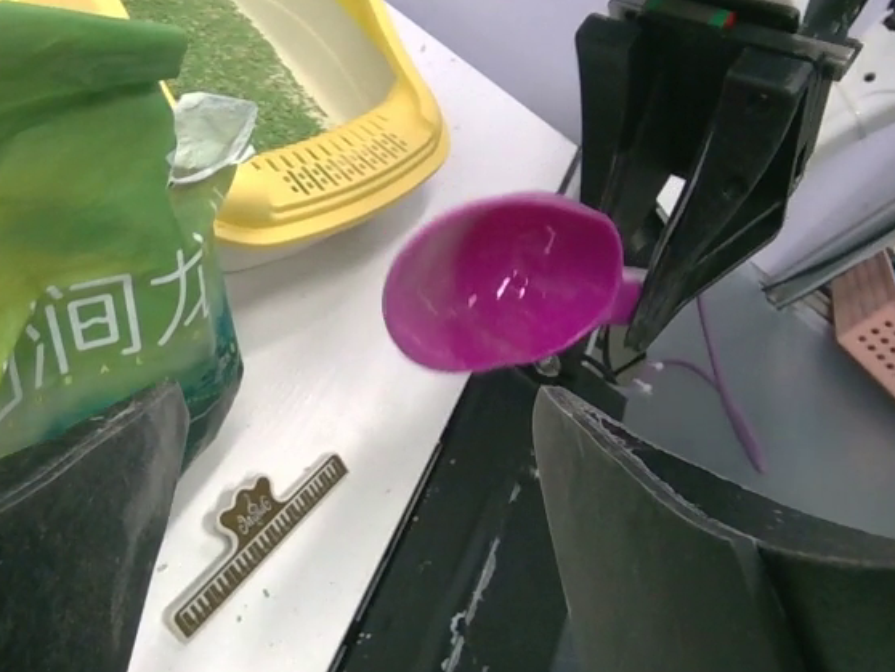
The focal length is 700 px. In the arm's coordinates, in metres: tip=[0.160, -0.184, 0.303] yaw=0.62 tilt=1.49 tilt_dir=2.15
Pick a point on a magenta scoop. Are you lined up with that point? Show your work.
Magenta scoop: pixel (507, 279)
Where the gripper would land if lowered straight down: (132, 627)
Gap right in the picture ~ 0.062 m
Gap up in the picture ~ 0.068 m
Picture right, in the arm's axes = (cos(yaw), sin(yaw)) = (cos(0.62), sin(0.62)) = (0.814, 0.581)
Picture up, in the arm's axes = (-sin(yaw), cos(yaw)) = (-0.581, 0.814)
Move = gap right * picture right + gap up * picture up = 0.062 * (0.814, 0.581) + 0.068 * (-0.581, 0.814) = (0.011, 0.091) m
New position = tip + move = (0.160, -0.184) + (0.011, 0.091) = (0.171, -0.093) m
Length of the move = sqrt(0.011**2 + 0.091**2) = 0.092 m
Lined up (within 0.02 m)? 0.092 >= 0.02, so no
